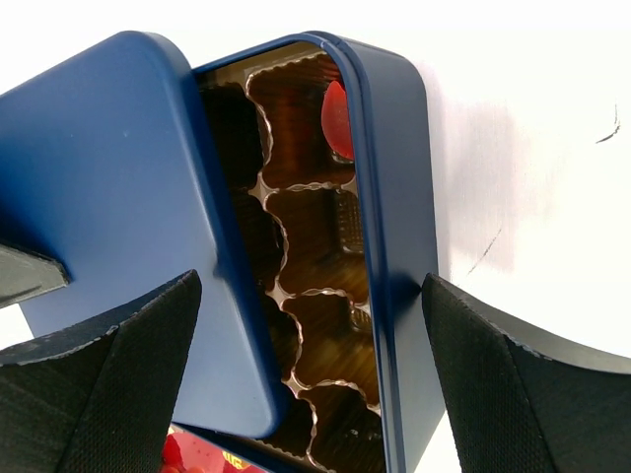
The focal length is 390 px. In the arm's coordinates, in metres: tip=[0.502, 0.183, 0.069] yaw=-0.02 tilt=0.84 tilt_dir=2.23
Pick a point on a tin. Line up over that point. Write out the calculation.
Tin: pixel (399, 197)
Where the gripper would land: (348, 262)
Error right in the image ≈ 0.031 m
Error up in the image ≈ 0.036 m
Image right, in the arm's axes = (cos(yaw), sin(yaw)) = (cos(-0.02), sin(-0.02)) = (1.000, -0.020)
Image up, in the arm's axes = (-sin(yaw), cos(yaw)) = (0.020, 1.000)
Move = error right · image right + error up · image up = 0.031 · (1.000, -0.020) + 0.036 · (0.020, 1.000) = (0.032, 0.035) m
New position = tip + move = (0.502, 0.183) + (0.032, 0.035) = (0.534, 0.218) m
Distance to move = √(0.032² + 0.035²) = 0.047 m
Lined up before moving (within 0.02 m)? 0.047 ≥ 0.02, so no
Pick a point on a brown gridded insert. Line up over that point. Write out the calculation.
Brown gridded insert: pixel (315, 227)
Where the gripper would land: (348, 262)
Error right in the image ≈ -0.015 m
Error up in the image ≈ 0.015 m
Image right, in the arm's axes = (cos(yaw), sin(yaw)) = (cos(-0.02), sin(-0.02)) = (1.000, -0.020)
Image up, in the arm's axes = (-sin(yaw), cos(yaw)) = (0.020, 1.000)
Move = error right · image right + error up · image up = -0.015 · (1.000, -0.020) + 0.015 · (0.020, 1.000) = (-0.015, 0.015) m
New position = tip + move = (0.502, 0.183) + (-0.015, 0.015) = (0.487, 0.198) m
Distance to move = √((-0.015)² + 0.015²) = 0.021 m
Lined up before moving (within 0.02 m)? 0.021 ≥ 0.02, so no
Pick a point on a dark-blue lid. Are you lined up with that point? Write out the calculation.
Dark-blue lid: pixel (108, 177)
Where the gripper would land: (348, 262)
Error right in the image ≈ -0.086 m
Error up in the image ≈ 0.037 m
Image right, in the arm's axes = (cos(yaw), sin(yaw)) = (cos(-0.02), sin(-0.02)) = (1.000, -0.020)
Image up, in the arm's axes = (-sin(yaw), cos(yaw)) = (0.020, 1.000)
Move = error right · image right + error up · image up = -0.086 · (1.000, -0.020) + 0.037 · (0.020, 1.000) = (-0.085, 0.039) m
New position = tip + move = (0.502, 0.183) + (-0.085, 0.039) = (0.417, 0.222) m
Distance to move = √((-0.085)² + 0.039²) = 0.094 m
Lined up (within 0.02 m)? 0.094 ≥ 0.02, so no
